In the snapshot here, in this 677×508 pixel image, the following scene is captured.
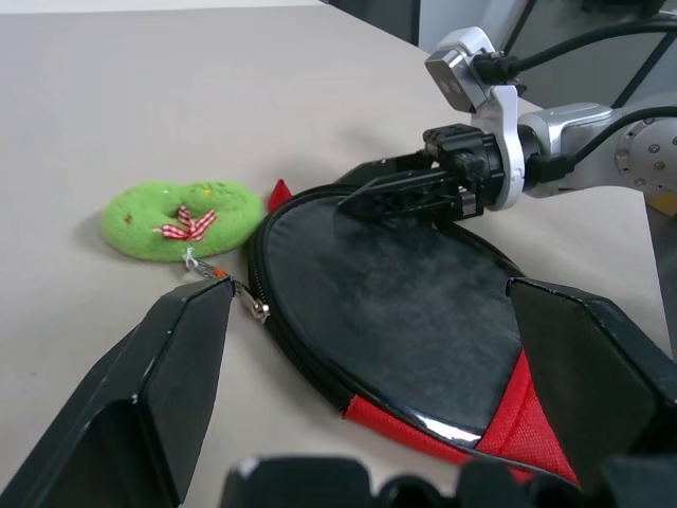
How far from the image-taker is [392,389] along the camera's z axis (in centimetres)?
17.3

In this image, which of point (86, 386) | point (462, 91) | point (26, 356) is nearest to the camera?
point (86, 386)

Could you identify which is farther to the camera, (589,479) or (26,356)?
(26,356)

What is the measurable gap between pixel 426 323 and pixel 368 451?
0.233ft

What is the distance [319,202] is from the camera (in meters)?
0.251

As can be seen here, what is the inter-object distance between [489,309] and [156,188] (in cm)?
19.2

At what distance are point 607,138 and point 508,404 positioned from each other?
0.175 metres

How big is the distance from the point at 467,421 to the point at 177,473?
0.136m

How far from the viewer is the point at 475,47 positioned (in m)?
0.240

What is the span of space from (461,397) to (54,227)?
0.216 m

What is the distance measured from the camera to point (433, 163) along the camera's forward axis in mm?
270

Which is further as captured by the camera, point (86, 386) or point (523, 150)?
point (523, 150)

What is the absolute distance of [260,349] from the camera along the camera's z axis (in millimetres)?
187

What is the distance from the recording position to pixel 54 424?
0.057 metres

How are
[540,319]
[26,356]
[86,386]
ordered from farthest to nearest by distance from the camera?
1. [26,356]
2. [540,319]
3. [86,386]

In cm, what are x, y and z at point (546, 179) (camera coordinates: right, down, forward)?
(13.1, -4.9, 26.1)

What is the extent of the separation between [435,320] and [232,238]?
113mm

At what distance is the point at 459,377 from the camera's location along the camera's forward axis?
190 millimetres

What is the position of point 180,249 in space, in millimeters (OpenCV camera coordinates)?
(-77, -4, 204)

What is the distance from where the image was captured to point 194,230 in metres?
0.206

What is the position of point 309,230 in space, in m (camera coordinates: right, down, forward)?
(-0.016, -0.015, 0.231)

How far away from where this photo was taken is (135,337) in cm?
6.8

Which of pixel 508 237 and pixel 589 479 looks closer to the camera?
pixel 589 479
